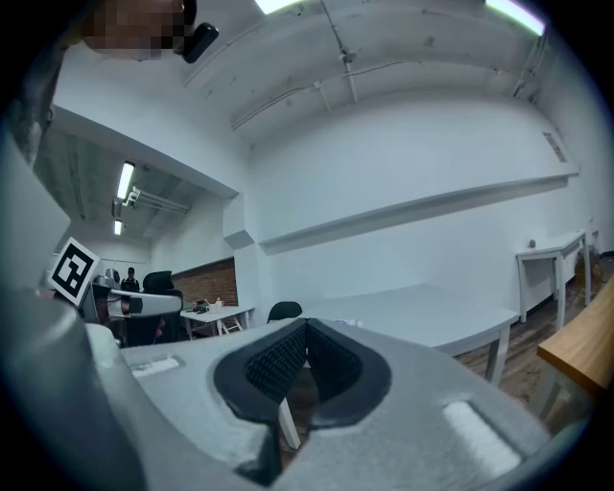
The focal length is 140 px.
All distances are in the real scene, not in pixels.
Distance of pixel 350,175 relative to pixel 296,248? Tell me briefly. Roughly 0.95 meters.
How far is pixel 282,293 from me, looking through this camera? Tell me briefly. About 1.58 meters.
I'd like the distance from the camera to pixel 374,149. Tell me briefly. The depth is 1.24 meters.
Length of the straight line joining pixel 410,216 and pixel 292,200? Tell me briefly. Just about 1.19 meters.
